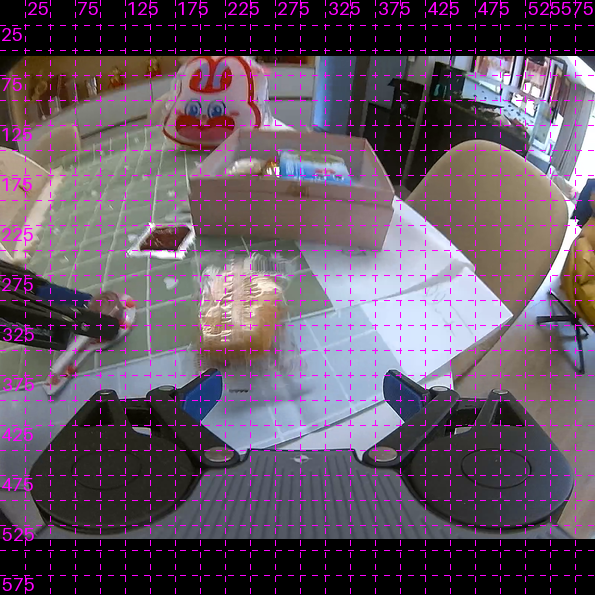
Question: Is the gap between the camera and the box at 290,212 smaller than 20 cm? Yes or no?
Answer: No.

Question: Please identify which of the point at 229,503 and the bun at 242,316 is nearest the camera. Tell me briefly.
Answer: Should be the point at 229,503.

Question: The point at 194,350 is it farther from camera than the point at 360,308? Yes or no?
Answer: No.

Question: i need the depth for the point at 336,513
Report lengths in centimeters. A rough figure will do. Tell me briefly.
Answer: About 4 cm.

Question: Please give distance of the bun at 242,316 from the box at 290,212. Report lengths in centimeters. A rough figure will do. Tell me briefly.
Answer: About 13 cm.

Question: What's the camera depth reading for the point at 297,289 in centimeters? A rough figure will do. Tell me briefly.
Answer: Roughly 23 cm.

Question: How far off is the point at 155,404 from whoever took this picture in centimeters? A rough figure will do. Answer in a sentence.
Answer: It's about 8 cm away.

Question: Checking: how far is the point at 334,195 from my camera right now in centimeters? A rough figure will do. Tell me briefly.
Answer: Looks like 24 cm.

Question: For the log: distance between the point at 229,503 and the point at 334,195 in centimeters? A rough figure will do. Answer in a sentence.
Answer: That's roughly 24 cm.

